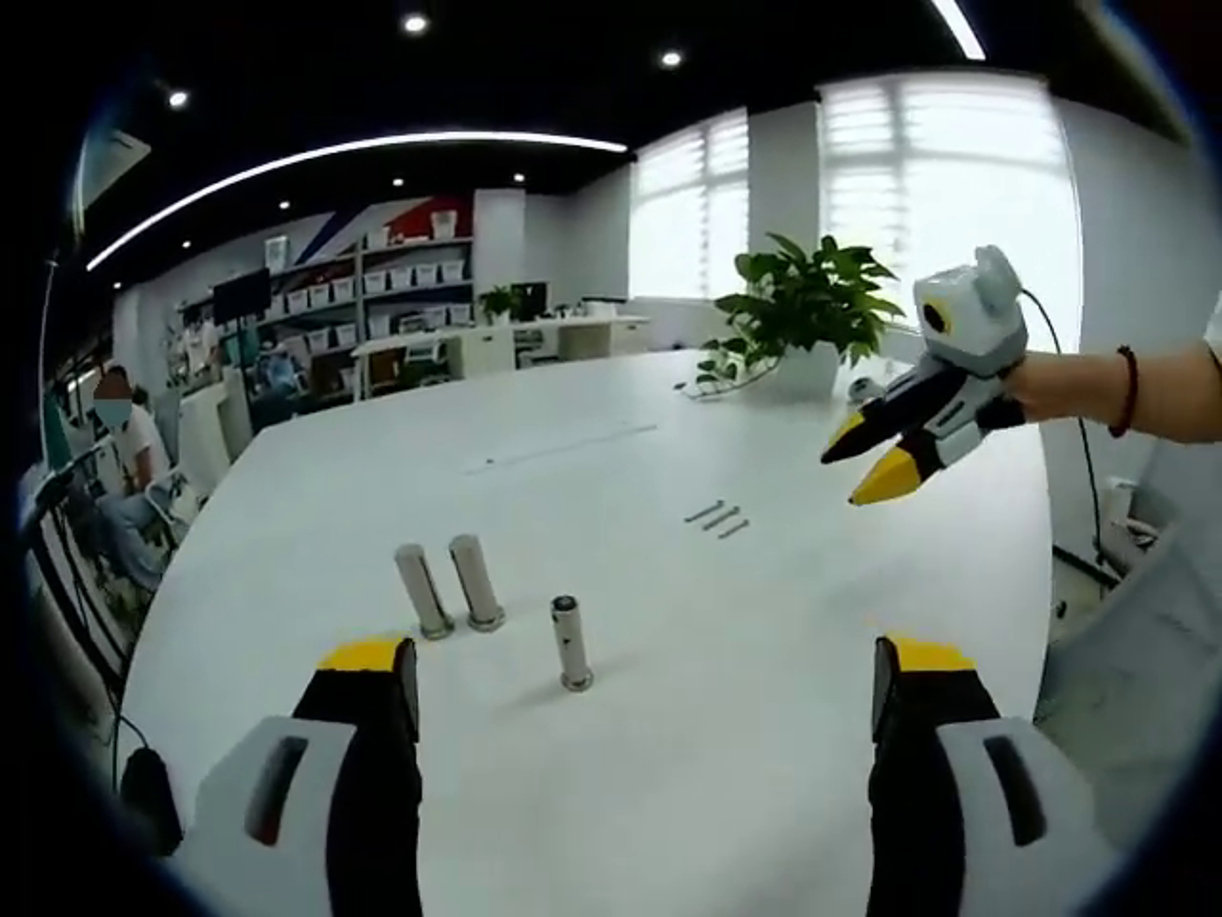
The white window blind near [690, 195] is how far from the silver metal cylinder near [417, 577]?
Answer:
about 158.7in
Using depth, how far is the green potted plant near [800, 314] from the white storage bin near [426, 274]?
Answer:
about 195.6in
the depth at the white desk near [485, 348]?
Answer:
about 110.7in
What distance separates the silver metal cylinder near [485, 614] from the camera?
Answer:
about 9.5in
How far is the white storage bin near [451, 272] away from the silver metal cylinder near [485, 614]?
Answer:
about 209.1in
